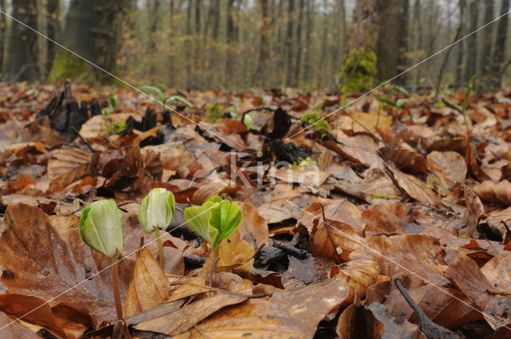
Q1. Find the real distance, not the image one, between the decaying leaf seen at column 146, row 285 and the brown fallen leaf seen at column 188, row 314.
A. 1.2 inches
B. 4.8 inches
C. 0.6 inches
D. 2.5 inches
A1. A

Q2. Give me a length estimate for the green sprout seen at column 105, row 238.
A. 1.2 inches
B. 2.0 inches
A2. B

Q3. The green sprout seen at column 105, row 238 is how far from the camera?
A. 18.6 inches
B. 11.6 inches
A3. B

